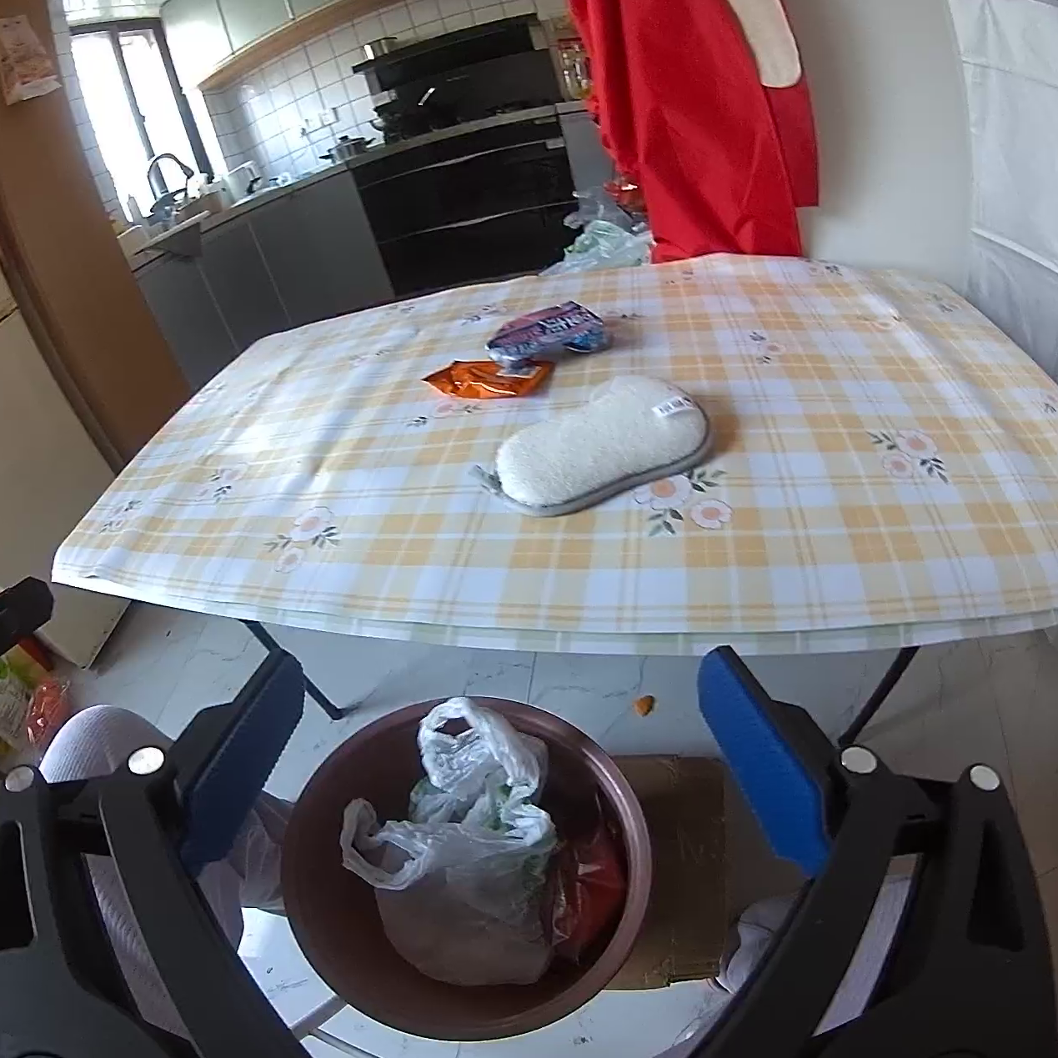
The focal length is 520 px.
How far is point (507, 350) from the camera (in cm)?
47.7
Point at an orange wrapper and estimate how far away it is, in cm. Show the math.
Location: (485, 380)
Opposite edges: (423, 379), (545, 379)
Size in the image = 545 - 423 = 122 px
True size ≈ 11.8 cm
Depth = focal length · true size / size in the image = 520 · 11.8 / 122 = 50.3 cm
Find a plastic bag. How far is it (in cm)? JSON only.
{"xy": [458, 877], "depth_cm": 29.0}
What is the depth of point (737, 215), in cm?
55.9
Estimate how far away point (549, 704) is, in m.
0.75
